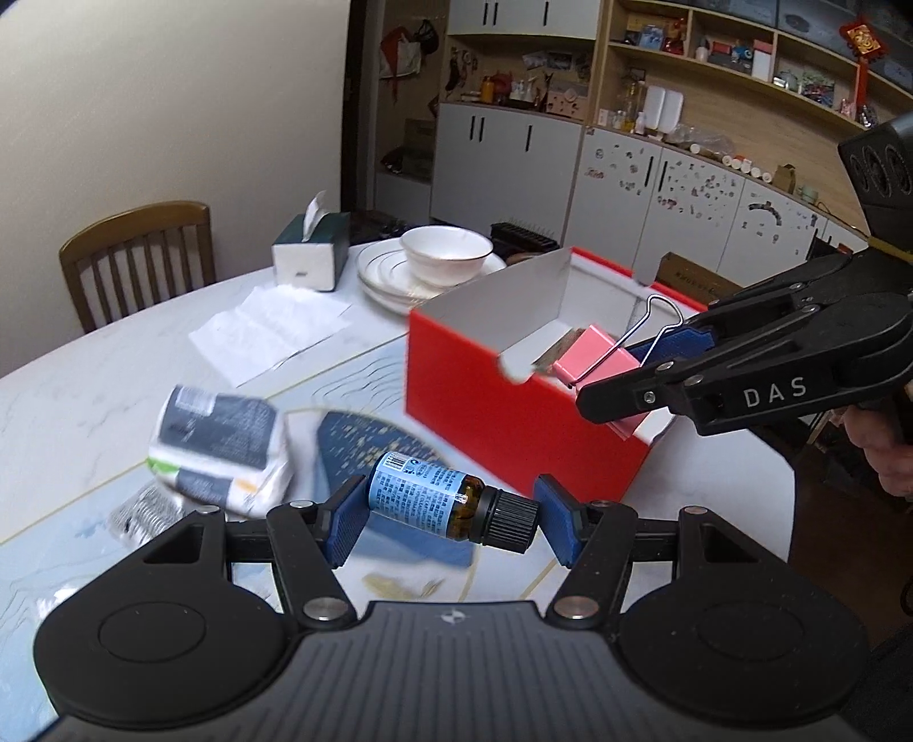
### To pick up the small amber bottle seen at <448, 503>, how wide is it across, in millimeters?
It's about 23 mm across.

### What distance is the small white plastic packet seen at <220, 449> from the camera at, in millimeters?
284 mm.

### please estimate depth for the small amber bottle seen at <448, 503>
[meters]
It's about 0.135 m away.

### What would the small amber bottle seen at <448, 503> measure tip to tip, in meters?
Looks like 0.059 m.

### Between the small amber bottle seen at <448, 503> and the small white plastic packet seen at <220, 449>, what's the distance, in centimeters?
Close to 22.8 cm.

